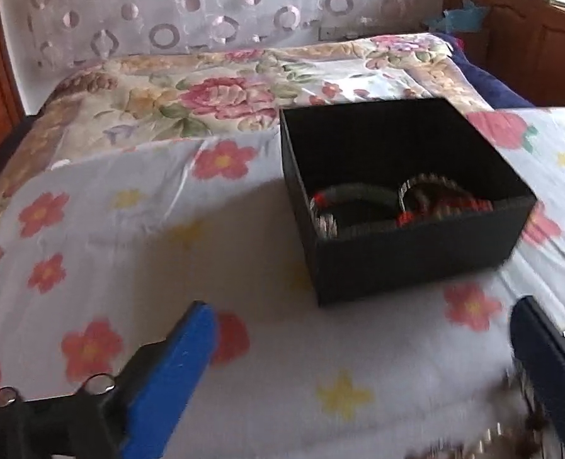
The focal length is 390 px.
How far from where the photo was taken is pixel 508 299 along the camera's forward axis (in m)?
0.20

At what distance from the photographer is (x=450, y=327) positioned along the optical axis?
0.633ft

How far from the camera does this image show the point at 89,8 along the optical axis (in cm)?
156.0

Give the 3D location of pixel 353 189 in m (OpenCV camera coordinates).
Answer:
(0.049, -0.027, 0.264)

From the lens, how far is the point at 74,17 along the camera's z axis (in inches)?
61.69

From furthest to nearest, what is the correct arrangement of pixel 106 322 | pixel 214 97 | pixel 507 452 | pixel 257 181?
pixel 214 97
pixel 257 181
pixel 106 322
pixel 507 452

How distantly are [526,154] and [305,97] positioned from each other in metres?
0.67

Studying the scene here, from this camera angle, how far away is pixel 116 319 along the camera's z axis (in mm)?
215

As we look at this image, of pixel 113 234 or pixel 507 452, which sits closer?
pixel 507 452

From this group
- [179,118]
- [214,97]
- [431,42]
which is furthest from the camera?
[431,42]

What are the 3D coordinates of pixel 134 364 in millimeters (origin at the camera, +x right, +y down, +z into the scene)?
(-38, 33, 88)

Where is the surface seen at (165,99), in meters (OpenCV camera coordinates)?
(-0.337, -0.347, 1.000)

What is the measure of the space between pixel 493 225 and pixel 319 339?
4.38 inches

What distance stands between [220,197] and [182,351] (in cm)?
19.7

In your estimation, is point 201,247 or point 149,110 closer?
point 201,247

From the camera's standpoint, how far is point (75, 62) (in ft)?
5.68

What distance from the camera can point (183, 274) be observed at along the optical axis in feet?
0.78

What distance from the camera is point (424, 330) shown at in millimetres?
194

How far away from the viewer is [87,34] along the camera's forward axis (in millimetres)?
1653

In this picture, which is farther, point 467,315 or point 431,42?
point 431,42

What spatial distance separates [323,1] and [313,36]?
0.21 metres

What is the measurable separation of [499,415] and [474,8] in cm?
195.3

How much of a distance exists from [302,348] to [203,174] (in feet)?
0.56
